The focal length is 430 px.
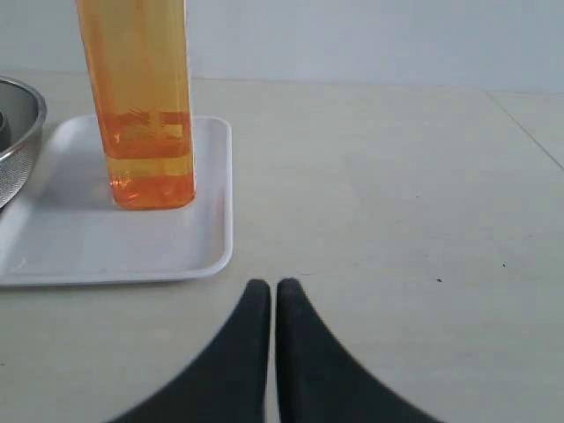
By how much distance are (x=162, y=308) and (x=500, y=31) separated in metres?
0.589

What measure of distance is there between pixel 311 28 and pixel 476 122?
0.261m

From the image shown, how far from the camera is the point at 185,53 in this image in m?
0.322

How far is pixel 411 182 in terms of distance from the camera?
46.8cm

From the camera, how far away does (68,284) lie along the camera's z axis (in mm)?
328

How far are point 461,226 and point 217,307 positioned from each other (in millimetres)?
241

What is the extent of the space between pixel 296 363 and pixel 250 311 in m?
0.022

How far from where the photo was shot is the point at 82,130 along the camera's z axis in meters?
0.510

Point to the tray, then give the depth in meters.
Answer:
(115, 242), 0.368 meters

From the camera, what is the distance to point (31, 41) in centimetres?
61.7

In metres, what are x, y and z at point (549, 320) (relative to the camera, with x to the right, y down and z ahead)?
(0.201, 0.094, 0.327)

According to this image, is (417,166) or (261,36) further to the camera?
(261,36)

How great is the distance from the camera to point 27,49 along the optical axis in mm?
624

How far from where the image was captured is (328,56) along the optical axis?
0.640 meters

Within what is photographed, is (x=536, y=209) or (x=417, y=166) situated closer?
(x=536, y=209)

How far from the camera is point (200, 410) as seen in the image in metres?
0.061

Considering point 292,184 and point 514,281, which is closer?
point 514,281

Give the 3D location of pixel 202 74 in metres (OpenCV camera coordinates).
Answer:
(-0.117, -0.179, 0.653)
